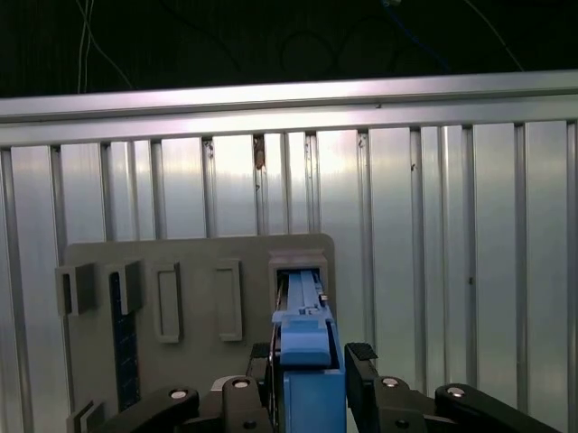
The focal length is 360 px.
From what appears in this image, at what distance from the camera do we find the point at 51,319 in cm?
28.5

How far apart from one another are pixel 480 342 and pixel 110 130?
0.336m

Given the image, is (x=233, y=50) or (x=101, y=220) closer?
(x=101, y=220)

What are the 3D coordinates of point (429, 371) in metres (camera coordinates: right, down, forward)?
(0.114, 0.120, 0.284)

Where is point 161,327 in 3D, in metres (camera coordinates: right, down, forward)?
(-0.094, 0.079, 0.266)

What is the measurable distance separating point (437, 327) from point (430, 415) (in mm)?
200

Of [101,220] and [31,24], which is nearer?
[101,220]

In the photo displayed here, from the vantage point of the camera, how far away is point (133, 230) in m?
0.281

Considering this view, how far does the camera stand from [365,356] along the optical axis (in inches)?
5.35

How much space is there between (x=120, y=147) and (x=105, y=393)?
0.638 feet

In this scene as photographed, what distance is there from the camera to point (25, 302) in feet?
0.935

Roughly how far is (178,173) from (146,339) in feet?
0.431

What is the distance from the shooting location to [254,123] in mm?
275

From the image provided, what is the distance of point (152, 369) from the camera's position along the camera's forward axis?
0.278 meters

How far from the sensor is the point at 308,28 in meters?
0.929

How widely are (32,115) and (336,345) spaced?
28.9 cm

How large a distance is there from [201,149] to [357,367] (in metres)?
0.208

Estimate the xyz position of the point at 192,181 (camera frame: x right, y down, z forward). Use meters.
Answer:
(-0.073, -0.030, 0.279)

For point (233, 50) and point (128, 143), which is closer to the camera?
point (128, 143)

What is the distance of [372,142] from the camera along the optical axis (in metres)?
0.275

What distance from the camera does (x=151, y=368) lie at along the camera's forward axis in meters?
0.278
